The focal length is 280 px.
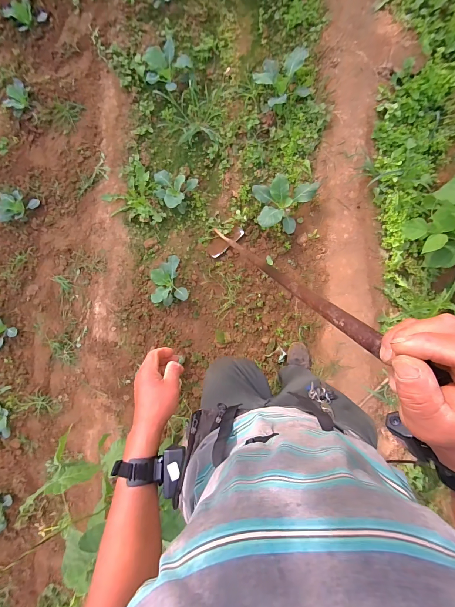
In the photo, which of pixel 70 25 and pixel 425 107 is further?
pixel 70 25

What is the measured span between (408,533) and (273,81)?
179.8cm

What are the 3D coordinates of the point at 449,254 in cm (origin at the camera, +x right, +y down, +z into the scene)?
(94.5, -20.9, 121.4)

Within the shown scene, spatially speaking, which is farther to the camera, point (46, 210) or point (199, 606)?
point (46, 210)

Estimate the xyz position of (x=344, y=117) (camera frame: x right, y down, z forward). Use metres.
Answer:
(0.592, -0.945, 1.445)

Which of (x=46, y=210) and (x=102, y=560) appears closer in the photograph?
(x=102, y=560)

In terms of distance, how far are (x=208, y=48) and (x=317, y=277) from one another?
4.635 feet

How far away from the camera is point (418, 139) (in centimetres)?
135.4

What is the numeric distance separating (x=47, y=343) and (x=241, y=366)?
137.4 cm

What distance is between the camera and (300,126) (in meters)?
1.474

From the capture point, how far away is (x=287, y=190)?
4.524ft

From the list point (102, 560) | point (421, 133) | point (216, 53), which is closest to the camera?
point (102, 560)

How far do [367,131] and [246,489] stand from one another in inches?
65.76

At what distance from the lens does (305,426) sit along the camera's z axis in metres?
0.495

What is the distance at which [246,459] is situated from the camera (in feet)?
1.176

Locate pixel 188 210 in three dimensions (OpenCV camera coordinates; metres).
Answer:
(-0.216, -0.519, 1.594)

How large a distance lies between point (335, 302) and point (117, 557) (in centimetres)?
126.8

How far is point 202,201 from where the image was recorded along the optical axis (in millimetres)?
1583

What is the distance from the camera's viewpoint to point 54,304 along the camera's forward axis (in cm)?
172.2

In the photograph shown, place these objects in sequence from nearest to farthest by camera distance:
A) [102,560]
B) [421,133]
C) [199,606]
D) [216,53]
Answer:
[199,606]
[102,560]
[421,133]
[216,53]

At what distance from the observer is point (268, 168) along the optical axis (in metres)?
1.516

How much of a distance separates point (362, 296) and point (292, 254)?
0.398 m

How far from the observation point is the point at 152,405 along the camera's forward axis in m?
0.471
